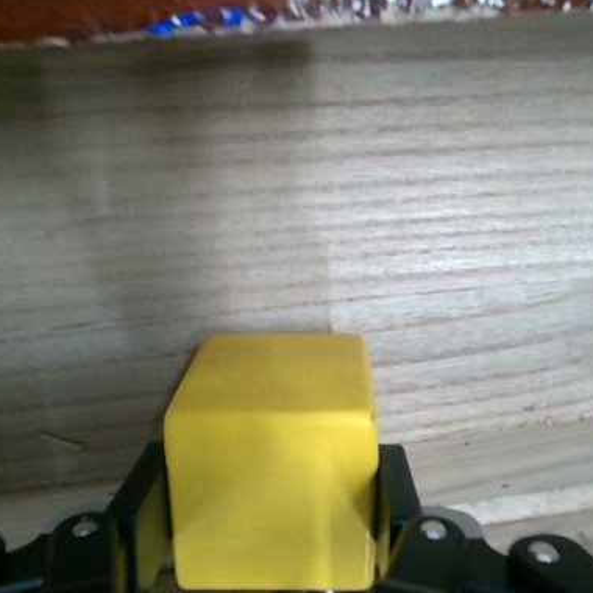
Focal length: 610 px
> For a two-finger grasp, how wide is the yellow block? (in centimeters)
4.8
